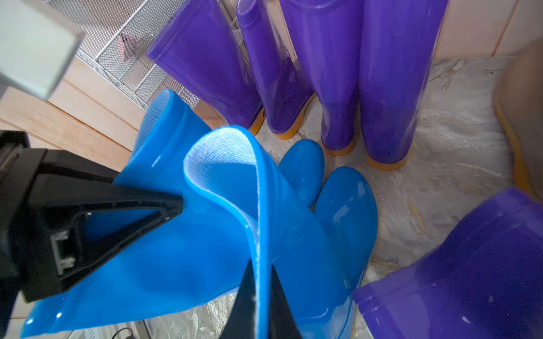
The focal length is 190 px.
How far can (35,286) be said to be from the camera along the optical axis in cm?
9.3

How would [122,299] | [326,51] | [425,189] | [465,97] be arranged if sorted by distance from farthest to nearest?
[465,97], [425,189], [326,51], [122,299]

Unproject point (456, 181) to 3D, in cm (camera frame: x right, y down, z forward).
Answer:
(26.9, 1.8, 26.0)

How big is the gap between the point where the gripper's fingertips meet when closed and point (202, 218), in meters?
0.095

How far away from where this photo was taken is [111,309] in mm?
138

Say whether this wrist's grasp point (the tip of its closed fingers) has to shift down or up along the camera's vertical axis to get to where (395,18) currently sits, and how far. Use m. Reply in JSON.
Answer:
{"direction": "up", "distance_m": 0.155}

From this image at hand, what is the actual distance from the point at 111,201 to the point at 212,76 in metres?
0.324

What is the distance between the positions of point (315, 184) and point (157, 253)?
0.231 metres

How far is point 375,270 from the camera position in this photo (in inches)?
10.20

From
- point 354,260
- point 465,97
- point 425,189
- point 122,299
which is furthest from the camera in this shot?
point 465,97

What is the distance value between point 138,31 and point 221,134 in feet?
1.476

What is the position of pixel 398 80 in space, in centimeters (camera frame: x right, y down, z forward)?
(13.3, -7.8, 18.3)

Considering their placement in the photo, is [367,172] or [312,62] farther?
[367,172]

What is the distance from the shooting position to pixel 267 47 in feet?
0.906

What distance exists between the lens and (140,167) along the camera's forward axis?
0.127 m

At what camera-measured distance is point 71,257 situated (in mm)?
105

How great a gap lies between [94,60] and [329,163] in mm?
497

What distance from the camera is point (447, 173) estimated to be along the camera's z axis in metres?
0.268

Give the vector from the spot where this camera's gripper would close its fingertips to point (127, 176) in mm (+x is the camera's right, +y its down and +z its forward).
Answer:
(-88, -45, 30)

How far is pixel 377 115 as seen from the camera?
23.3 cm

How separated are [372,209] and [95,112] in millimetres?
588

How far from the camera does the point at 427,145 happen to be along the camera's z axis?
0.296 meters

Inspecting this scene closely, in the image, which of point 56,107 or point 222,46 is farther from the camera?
point 56,107

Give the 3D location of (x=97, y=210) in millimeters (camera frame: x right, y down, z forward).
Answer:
(-90, 22, 105)

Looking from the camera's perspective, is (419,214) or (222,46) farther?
(222,46)

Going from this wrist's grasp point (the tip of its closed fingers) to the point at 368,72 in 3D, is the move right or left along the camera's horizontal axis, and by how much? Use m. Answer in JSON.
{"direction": "right", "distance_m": 0.111}

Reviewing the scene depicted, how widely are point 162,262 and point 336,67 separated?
9.59 inches
